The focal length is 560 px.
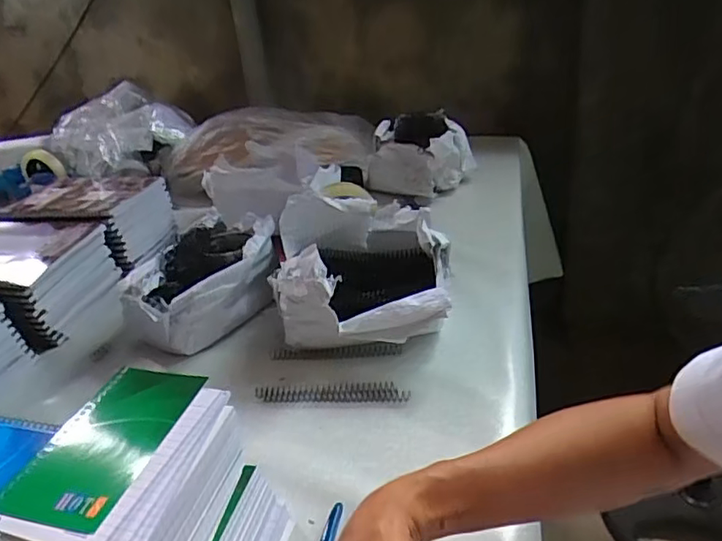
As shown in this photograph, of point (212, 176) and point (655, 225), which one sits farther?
point (655, 225)

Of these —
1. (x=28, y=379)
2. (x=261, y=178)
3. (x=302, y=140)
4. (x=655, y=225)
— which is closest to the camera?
(x=28, y=379)

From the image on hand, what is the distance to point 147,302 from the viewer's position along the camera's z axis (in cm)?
66.0

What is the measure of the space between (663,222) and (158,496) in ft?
5.310

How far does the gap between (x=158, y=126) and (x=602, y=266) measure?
1237mm

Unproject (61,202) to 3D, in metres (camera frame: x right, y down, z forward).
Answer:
(-0.462, -0.106, 0.858)

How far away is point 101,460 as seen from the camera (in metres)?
0.350

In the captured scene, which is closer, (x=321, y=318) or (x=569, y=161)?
(x=321, y=318)

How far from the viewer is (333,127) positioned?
3.877 ft

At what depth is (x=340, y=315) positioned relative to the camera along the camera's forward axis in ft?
1.988

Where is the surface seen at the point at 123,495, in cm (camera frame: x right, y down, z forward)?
(-13.8, 13.0, 32.2)

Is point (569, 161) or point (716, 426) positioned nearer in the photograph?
point (716, 426)

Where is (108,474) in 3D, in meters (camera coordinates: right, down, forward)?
(-0.155, 0.125, 0.341)

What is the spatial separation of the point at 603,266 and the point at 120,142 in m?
1.302

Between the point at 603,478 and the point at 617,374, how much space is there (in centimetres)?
107.5

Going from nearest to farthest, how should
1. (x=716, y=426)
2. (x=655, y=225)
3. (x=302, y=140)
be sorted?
(x=716, y=426)
(x=302, y=140)
(x=655, y=225)

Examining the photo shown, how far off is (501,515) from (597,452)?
78mm

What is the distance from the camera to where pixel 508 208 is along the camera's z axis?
1209mm

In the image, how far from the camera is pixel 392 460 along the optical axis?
0.511 m

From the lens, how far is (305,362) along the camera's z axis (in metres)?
0.644

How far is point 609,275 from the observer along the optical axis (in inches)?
63.74

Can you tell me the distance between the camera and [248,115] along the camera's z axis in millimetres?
1174

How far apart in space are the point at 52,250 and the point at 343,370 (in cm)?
45.0
